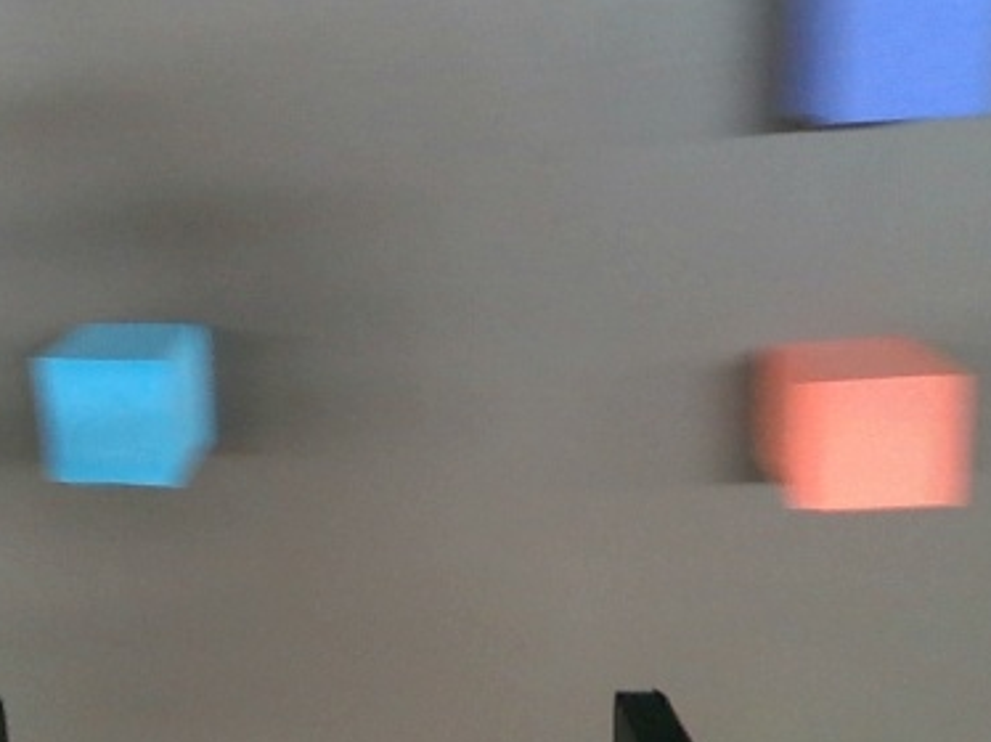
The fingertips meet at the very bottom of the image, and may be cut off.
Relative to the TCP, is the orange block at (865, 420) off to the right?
yes
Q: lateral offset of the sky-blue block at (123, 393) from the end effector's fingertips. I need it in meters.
0.101 m to the left
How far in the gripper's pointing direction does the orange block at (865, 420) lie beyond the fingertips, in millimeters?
265 mm
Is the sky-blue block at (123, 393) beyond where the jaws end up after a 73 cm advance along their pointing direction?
no
